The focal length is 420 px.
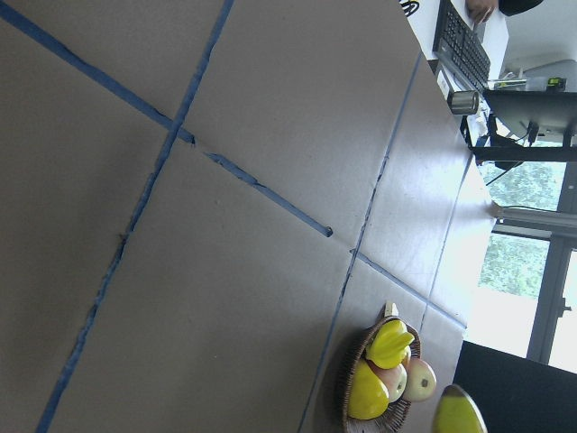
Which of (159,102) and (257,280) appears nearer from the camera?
(159,102)

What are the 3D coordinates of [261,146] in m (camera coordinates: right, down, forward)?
(-0.032, -0.083, 0.480)

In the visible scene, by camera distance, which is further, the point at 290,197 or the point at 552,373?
the point at 552,373

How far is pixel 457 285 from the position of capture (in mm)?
1150

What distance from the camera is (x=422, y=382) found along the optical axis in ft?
2.61

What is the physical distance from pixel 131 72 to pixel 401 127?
524 mm

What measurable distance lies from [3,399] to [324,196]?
0.42 metres

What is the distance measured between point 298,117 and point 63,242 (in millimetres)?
311

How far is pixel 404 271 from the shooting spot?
0.85m

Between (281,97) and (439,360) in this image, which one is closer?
(281,97)

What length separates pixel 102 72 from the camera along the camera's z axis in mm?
331

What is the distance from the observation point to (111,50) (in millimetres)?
334

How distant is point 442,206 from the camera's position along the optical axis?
38.39 inches

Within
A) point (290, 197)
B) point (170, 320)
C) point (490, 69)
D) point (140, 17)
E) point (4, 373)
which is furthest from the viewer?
point (490, 69)

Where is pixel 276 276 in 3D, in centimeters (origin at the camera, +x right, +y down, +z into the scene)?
(-1.6, 7.3, 53.4)

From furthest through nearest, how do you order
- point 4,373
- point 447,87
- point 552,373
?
point 552,373
point 447,87
point 4,373

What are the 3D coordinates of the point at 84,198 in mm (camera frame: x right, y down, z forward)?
(-163, -17, 333)

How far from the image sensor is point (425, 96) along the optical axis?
0.82m

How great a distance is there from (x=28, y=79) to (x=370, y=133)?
49.1cm

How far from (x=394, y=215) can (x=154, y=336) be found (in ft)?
1.68

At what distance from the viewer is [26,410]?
0.32 metres

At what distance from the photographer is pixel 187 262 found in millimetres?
422

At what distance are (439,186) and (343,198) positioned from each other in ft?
1.31
